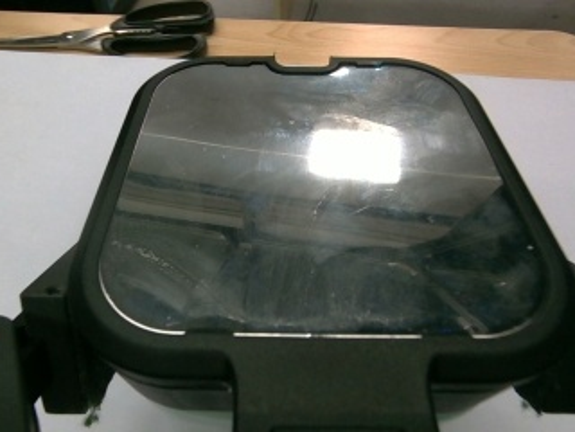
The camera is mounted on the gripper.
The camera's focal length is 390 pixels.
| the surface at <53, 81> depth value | 235 millimetres |
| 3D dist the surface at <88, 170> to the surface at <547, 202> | 217 millimetres |
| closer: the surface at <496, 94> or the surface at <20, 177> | the surface at <20, 177> |
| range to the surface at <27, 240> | 166 millimetres |
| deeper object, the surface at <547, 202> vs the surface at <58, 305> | the surface at <547, 202> |
